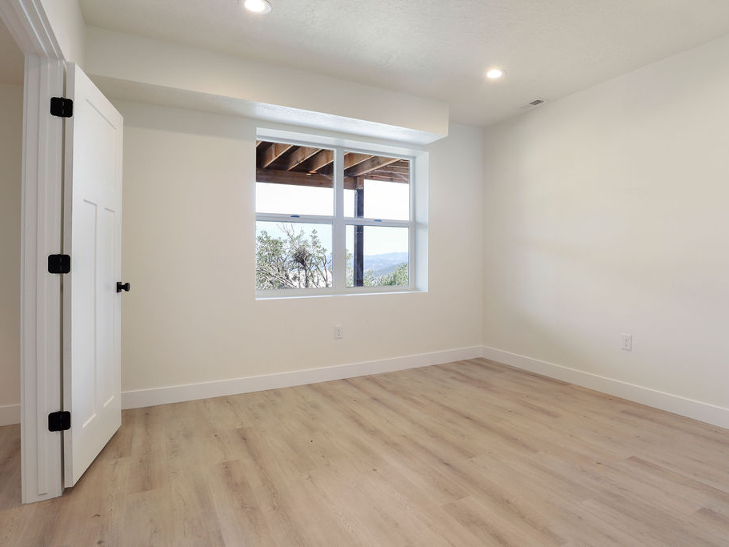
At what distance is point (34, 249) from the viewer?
1.88 m

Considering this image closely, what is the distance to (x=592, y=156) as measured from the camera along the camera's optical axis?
344 cm

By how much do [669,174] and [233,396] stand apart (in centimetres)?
369

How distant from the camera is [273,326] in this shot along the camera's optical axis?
3.56 metres

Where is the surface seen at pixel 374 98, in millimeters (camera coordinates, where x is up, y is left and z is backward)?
(1482, -92, -3492)

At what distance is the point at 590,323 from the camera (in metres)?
3.46

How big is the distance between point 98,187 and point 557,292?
11.8ft

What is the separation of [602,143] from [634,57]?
672mm

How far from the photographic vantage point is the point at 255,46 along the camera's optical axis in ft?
9.40

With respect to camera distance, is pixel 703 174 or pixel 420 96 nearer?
pixel 703 174

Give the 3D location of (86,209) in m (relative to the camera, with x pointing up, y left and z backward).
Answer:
(0.31, 1.36, -2.09)

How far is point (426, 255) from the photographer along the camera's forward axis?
14.1 ft

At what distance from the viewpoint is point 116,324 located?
2.57 metres

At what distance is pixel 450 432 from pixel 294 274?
1996 millimetres

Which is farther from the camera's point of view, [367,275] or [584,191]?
[367,275]

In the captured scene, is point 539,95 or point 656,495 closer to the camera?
point 656,495

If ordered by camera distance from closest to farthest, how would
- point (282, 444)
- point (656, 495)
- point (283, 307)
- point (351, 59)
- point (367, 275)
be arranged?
point (656, 495), point (282, 444), point (351, 59), point (283, 307), point (367, 275)

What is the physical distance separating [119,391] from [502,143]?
4.05m

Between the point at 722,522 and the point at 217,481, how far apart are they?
224 cm

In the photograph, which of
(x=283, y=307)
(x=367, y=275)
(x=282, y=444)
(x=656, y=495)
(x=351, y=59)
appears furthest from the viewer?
(x=367, y=275)

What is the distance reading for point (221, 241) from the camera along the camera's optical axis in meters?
3.39

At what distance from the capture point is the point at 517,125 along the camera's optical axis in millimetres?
4167

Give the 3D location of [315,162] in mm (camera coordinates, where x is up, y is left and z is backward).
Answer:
(1067, 463, -3987)
